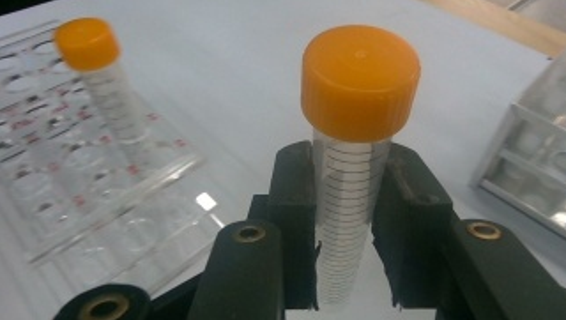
Q: Depth ordering question: the surface at <446, 20> in front of the tube at <349, 186> relative to the camera?
A: Nope
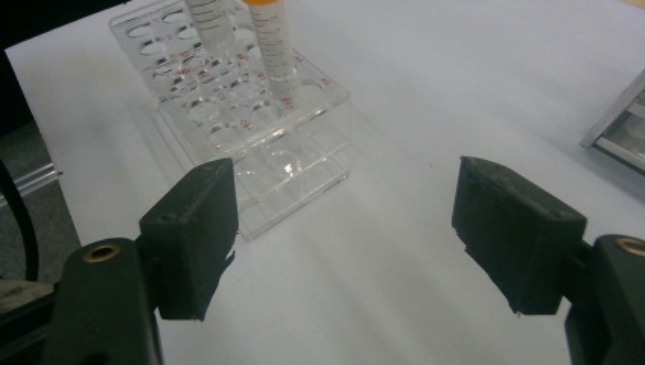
Q: Depth ordering question: the surface at <463, 96> in front of the surface at <140, 70> relative to the camera?
A: Nope
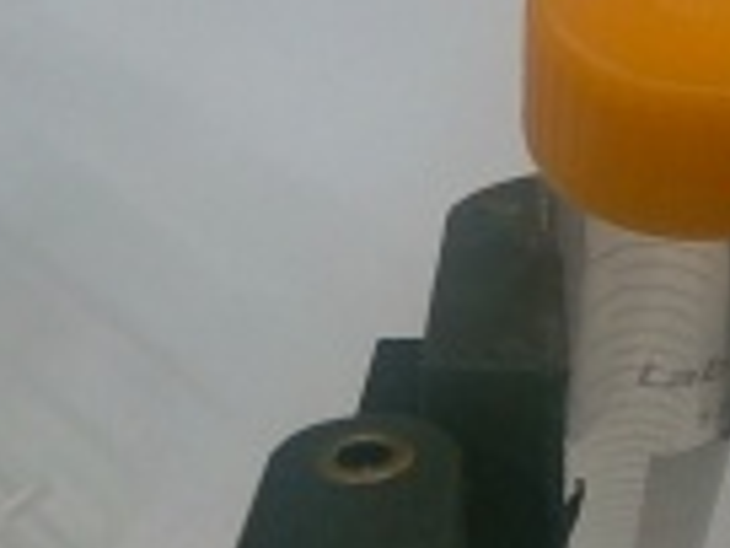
Q: Depth ordering question: the orange cap at <700, 61> in front of the surface at <201, 244> relative to the camera?
A: Yep
